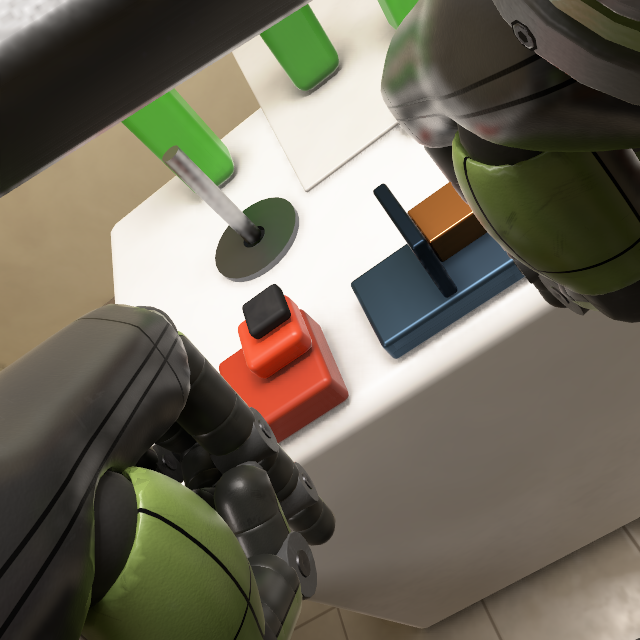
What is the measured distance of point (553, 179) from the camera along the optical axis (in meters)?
0.10

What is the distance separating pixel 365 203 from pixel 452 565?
706 millimetres

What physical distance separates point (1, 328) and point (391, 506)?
2.49 m

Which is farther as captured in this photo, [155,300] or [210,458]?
[155,300]

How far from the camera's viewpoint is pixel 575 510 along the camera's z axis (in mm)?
1036

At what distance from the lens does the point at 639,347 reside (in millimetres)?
679

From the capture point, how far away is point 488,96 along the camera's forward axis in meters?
0.08

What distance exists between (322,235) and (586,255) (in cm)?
67.7

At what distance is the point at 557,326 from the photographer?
59.4cm

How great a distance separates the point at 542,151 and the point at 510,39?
34mm

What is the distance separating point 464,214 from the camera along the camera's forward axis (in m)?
0.56

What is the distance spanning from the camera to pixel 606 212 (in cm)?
10.3

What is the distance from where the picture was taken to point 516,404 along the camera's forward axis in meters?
0.69

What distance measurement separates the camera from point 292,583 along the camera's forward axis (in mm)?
136

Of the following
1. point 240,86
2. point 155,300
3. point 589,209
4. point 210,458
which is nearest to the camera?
point 589,209

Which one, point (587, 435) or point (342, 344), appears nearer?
point (342, 344)

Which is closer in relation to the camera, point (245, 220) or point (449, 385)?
point (449, 385)

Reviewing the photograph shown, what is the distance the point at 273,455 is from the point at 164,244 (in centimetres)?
88.3

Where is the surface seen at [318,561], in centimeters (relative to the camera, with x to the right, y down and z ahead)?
(-0.2, 36.5, 84.1)

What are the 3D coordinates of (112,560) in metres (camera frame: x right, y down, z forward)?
(-0.032, 0.038, 0.087)

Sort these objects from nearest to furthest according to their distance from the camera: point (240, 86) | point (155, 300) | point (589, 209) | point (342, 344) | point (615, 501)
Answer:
point (589, 209)
point (342, 344)
point (155, 300)
point (615, 501)
point (240, 86)

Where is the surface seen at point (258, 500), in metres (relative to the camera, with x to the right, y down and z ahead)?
(-0.016, 0.047, 0.144)

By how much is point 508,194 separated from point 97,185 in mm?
2468
